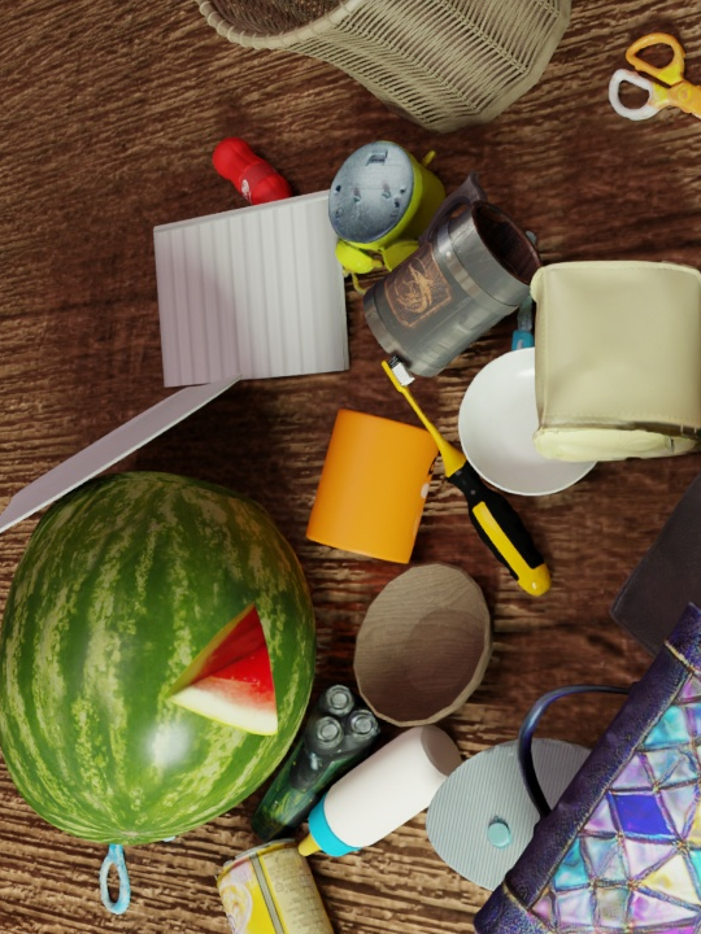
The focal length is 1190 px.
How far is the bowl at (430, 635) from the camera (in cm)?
83.5
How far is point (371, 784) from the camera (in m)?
0.811
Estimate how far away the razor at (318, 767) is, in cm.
86.7
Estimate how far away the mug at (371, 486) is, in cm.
88.1
